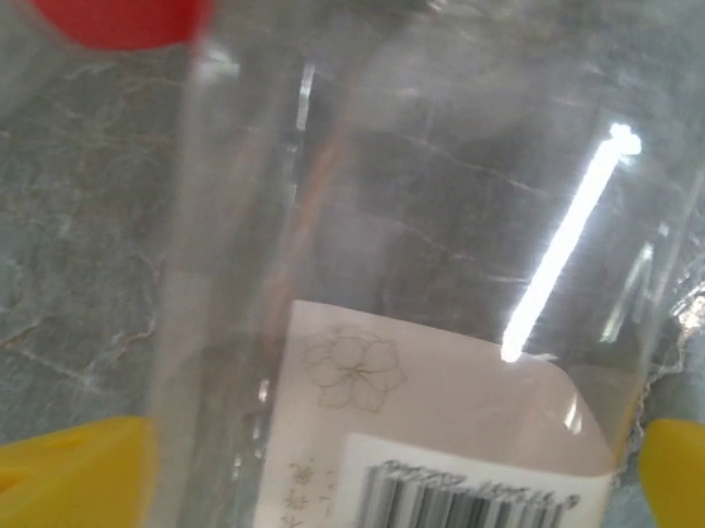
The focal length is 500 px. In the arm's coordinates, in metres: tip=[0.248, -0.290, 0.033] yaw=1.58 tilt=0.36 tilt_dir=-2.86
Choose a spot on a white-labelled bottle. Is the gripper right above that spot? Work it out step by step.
White-labelled bottle: pixel (409, 270)
Where the gripper would land: (407, 396)
Error right in the image ~ 0.000 m
Error up in the image ~ 0.030 m
Image right, in the arm's axes = (cos(yaw), sin(yaw)) = (cos(1.58), sin(1.58)) = (-0.009, 1.000)
Image up, in the arm's axes = (-sin(yaw), cos(yaw)) = (-1.000, -0.009)
Move = error right * image right + error up * image up = 0.000 * (-0.009, 1.000) + 0.030 * (-1.000, -0.009) = (-0.030, 0.000) m
Goal = tip + move = (0.248, -0.290) + (-0.030, 0.000) = (0.218, -0.290) m
Distance to move = sqrt((-0.030)**2 + 0.000**2) = 0.030 m
Lined up (within 0.02 m)? 0.030 >= 0.02, so no
